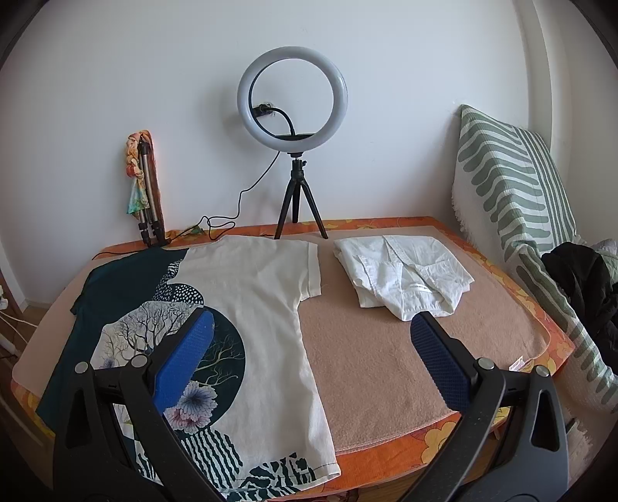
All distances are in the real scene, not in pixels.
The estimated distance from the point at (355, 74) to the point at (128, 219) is 0.82 metres.
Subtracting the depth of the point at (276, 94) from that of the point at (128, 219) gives 0.09 metres.
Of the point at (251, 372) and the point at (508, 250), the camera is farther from the point at (508, 250).
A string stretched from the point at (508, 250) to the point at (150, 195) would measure 0.99 metres.
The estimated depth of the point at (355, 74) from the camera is 0.53 metres.
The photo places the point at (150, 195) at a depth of 0.55 metres.
